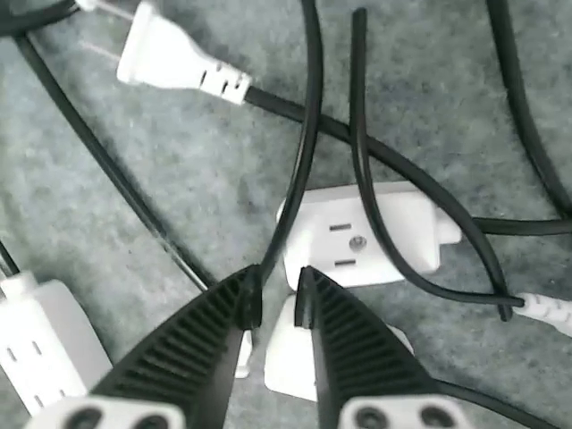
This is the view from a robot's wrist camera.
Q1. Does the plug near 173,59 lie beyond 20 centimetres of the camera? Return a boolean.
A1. False

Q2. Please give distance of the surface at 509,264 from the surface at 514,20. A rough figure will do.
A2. 8 centimetres

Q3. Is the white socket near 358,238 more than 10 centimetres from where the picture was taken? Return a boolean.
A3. True

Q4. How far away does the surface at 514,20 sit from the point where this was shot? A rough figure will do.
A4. 12 centimetres

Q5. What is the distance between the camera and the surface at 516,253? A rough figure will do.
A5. 14 centimetres

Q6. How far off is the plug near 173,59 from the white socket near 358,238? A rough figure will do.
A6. 8 centimetres

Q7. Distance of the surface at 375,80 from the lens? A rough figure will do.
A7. 13 centimetres

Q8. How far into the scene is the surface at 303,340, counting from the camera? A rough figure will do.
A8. 13 centimetres

